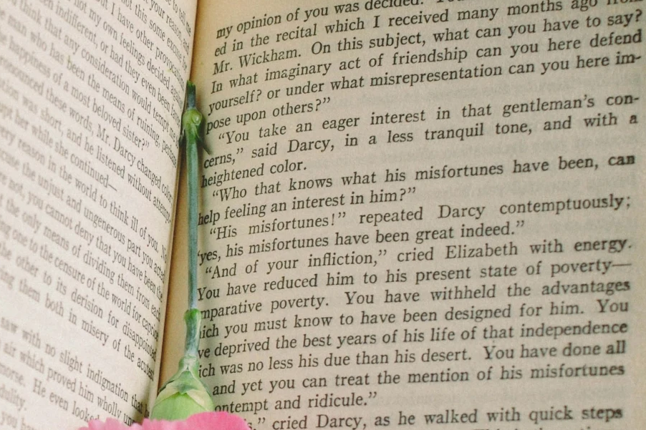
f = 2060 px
Quick one: depth of the green flower stem @ <190, 364>? Answer: 15.8 inches.
Depth estimate for the book page @ <463, 353>, please. Answer: 15.2 inches.
Give the depth of the surface at <372, 235> relative to the camera. Answer: 15.8 inches.
Depth to the surface at <208, 97>, please. Answer: 16.8 inches.
Camera-to-surface at <305, 307> range? Answer: 15.8 inches.
In this picture, how far from the camera is the surface at <41, 62>? Answer: 15.2 inches.
